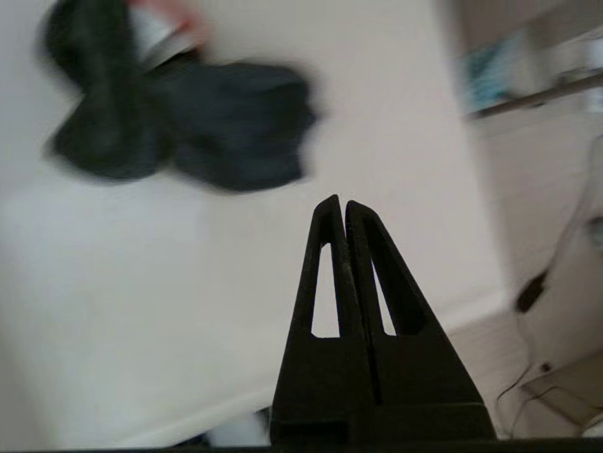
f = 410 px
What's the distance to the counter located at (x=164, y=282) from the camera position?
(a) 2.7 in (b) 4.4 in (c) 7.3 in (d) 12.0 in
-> d
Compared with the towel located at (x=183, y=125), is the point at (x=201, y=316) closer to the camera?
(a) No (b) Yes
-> a
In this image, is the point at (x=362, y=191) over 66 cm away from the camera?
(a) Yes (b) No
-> b
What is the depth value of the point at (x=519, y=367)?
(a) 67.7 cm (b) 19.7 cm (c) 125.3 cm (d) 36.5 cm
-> c
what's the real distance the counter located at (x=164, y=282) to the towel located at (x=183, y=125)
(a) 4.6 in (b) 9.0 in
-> a
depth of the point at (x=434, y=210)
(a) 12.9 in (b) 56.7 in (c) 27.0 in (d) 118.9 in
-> a
